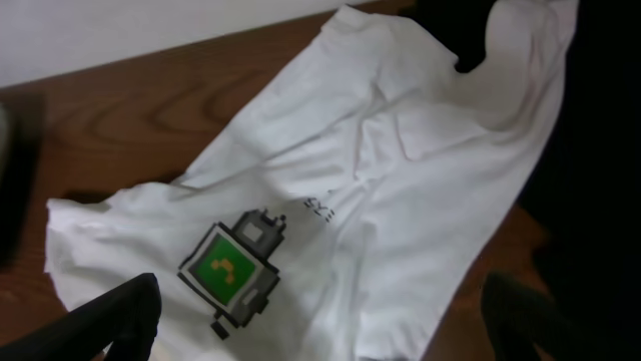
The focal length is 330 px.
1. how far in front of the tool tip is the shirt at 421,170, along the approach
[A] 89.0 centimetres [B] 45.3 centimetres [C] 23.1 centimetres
[C] 23.1 centimetres
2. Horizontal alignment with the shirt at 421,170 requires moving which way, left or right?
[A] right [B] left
[A] right
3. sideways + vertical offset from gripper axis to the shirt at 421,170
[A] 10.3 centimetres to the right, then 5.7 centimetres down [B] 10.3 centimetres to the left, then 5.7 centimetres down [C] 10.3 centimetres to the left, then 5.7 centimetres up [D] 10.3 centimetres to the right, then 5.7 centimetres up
[A] 10.3 centimetres to the right, then 5.7 centimetres down
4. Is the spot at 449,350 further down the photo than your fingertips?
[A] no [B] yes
[B] yes
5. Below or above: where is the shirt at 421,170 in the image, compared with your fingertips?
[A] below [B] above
[B] above
